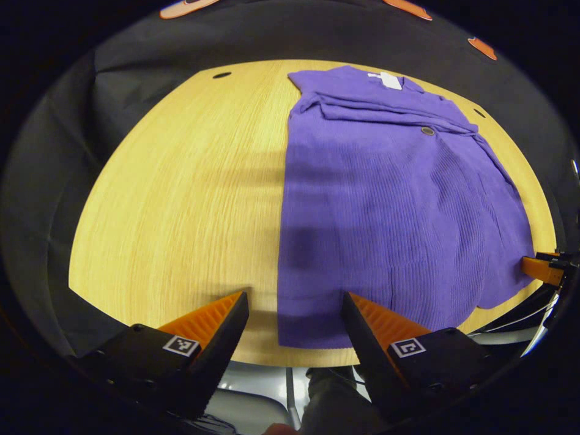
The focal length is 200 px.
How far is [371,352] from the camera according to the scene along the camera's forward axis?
0.240ft

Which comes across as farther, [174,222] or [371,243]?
[174,222]

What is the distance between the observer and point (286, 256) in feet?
0.542

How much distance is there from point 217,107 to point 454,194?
1.332 ft

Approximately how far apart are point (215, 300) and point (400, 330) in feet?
0.489

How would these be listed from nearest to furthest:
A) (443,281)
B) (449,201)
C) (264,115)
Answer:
(443,281) < (449,201) < (264,115)

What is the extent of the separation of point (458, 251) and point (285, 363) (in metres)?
0.205

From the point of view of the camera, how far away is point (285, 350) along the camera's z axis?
0.130m

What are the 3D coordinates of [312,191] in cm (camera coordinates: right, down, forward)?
(2.2, -3.0, 19.2)

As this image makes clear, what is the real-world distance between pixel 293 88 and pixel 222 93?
0.158 m

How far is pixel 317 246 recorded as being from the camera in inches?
6.58

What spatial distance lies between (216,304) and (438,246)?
0.202 meters

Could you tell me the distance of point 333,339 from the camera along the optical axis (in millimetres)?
129

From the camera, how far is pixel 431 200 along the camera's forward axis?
17.3 cm

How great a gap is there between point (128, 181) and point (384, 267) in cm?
36.3

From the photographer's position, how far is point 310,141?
225 millimetres

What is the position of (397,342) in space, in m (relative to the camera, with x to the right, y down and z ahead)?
(0.051, 0.068, 0.064)

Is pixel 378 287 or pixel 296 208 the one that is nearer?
pixel 378 287

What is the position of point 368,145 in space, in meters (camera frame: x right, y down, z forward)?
(0.097, -0.102, 0.217)

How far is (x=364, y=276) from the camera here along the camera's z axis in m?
0.150

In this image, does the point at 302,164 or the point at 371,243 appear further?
the point at 302,164

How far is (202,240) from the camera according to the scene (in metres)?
0.178

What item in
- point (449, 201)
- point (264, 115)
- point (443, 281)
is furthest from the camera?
point (264, 115)
